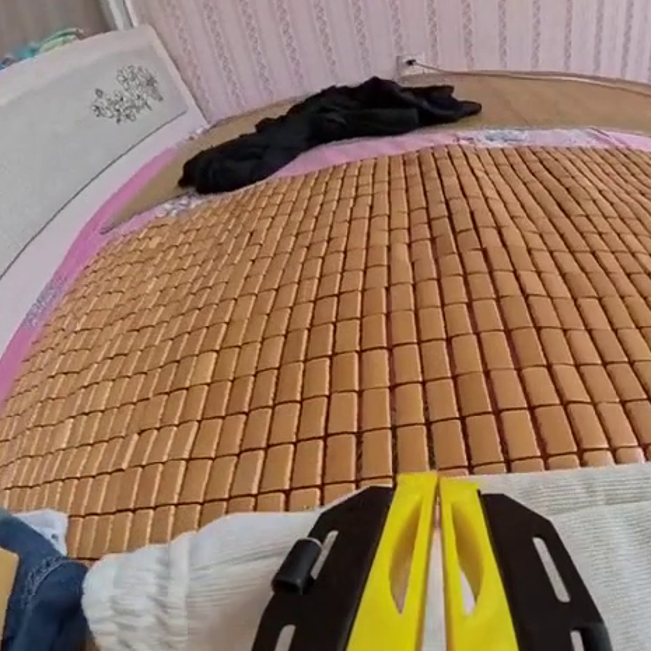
[request] I'd like to know which is nearer the camera: the point at 219,276 or the point at 328,476.
[reply] point at 328,476
[request] In this photo, does the point at 559,165 lie less than 29 centimetres from the point the shot was taken from? (yes/no)
[reply] no
[request] How much farther off is the point at 263,213 than the point at 567,417 in centimetres?
[reply] 45
[request] Depth estimate for the point at 111,465, please. Measure in centimetres.
[reply] 38
[request] i need the depth for the point at 458,207
Measure in centimetres.
[reply] 53
[request] Report the point-to-point distance between the point at 458,207 and the point at 111,465. Measure in centimetres.
[reply] 52
[request] Tell me the distance between the point at 219,276 and the point at 559,165. Measure in centimetres.
[reply] 57
[request] What is the Euclidean distance between the point at 263,213 and the point at 328,476 in centimetres?
[reply] 54
